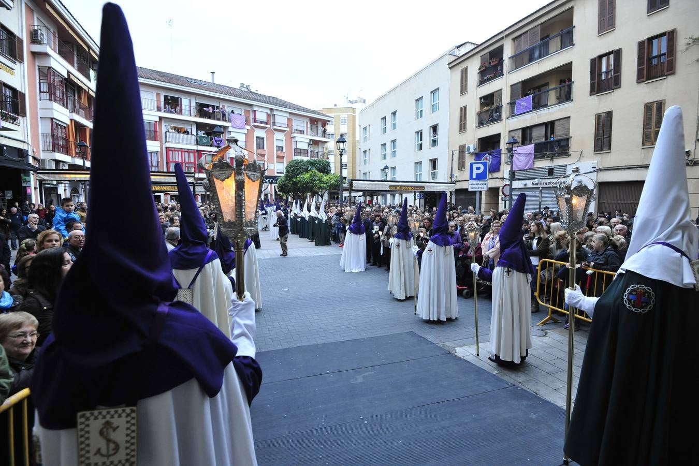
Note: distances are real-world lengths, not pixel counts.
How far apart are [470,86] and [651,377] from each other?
96.1 ft

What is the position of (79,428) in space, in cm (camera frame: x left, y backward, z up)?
(100, -141, -73)

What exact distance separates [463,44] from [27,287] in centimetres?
3341

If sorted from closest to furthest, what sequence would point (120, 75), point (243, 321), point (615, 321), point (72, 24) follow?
point (120, 75), point (243, 321), point (615, 321), point (72, 24)

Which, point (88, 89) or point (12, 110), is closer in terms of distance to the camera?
point (12, 110)

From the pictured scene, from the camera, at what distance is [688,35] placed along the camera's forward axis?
15.9 meters

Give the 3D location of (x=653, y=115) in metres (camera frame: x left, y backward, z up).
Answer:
(-13.84, -17.27, 5.36)

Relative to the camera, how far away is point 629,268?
109 inches

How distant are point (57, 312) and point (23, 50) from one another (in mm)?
27285

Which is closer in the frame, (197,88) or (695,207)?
(695,207)

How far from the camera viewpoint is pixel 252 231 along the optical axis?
2445 mm

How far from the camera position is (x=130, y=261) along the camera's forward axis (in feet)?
4.47

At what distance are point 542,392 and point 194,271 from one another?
4.57 metres

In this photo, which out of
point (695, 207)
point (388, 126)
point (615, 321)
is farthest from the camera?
point (388, 126)

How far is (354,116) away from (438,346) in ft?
206

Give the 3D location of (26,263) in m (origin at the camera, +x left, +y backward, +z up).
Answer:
(3.59, -4.22, -0.34)

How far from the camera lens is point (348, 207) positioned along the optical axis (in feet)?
65.3

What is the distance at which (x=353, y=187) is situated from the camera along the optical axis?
2005 centimetres

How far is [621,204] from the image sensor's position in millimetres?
18672

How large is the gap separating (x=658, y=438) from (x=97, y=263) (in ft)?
11.7

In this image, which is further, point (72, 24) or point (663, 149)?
point (72, 24)

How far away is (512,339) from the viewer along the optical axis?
5289 mm

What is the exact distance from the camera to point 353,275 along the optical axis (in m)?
12.5
